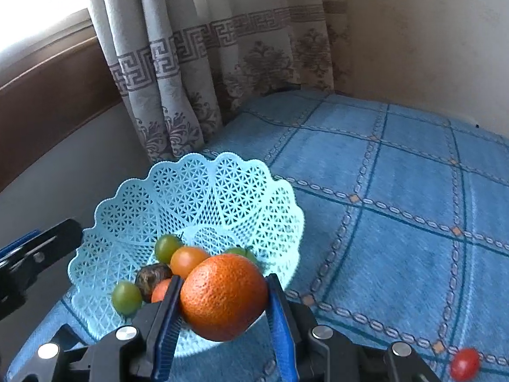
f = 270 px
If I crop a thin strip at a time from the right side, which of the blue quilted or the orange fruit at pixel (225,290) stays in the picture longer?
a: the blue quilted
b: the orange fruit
b
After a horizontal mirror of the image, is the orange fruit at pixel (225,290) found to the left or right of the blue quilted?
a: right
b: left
a
